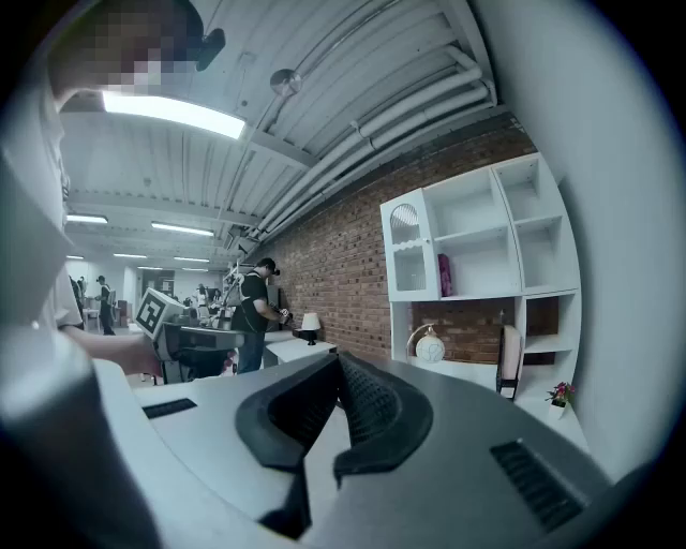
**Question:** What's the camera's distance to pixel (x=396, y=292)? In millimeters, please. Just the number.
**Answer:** 948

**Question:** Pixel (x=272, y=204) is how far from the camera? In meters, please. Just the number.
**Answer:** 2.723

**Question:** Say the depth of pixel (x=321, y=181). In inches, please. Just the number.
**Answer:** 65.6

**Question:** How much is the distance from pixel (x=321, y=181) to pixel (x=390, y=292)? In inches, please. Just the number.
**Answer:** 56.3

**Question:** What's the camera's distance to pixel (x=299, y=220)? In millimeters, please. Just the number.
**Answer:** 2528

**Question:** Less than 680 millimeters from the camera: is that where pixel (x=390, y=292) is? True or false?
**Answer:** false

